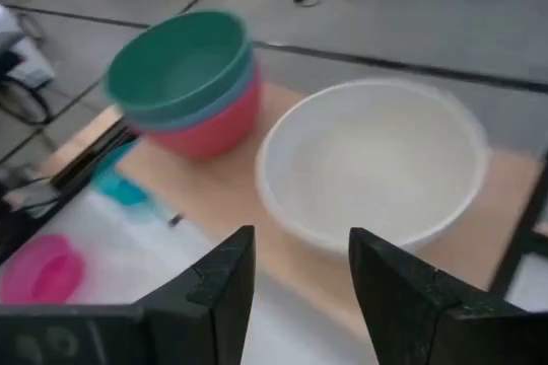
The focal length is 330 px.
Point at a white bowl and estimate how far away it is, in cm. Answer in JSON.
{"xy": [373, 152], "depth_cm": 27.6}
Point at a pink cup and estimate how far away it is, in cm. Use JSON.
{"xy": [44, 272], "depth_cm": 53.8}
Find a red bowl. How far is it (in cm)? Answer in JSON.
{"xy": [204, 140], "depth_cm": 32.0}
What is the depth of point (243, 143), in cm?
38.6
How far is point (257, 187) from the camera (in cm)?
34.8
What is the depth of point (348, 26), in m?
2.106
